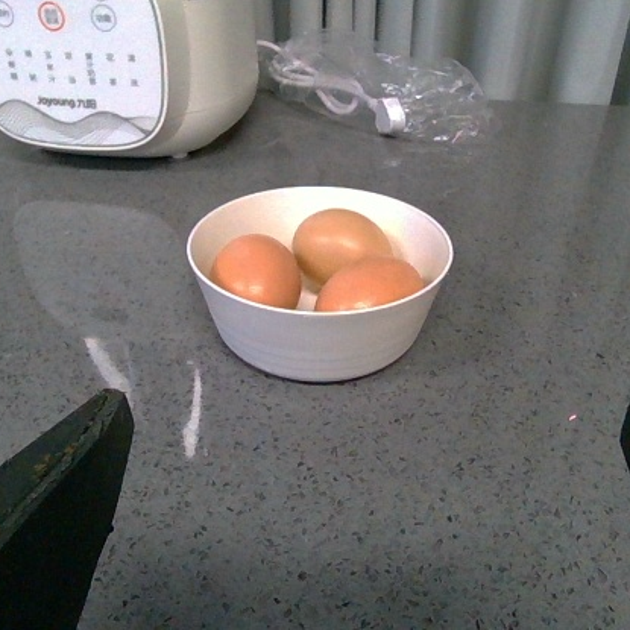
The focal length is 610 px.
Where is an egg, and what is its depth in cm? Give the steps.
Location: (257, 269)
Opposite edges: (218, 253), (301, 283)
Span in pixels = √((301 - 218)² + (283 - 253)²) = 88 px
Actual span ≈ 4.0 cm
Depth = focal length × actual span / span in pixels = 610 × 4.0 / 88 = 27.7 cm
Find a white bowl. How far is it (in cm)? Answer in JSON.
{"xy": [304, 345], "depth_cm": 23.8}
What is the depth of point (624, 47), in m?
0.66
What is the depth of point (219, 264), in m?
0.27
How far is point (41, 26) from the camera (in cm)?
40.2
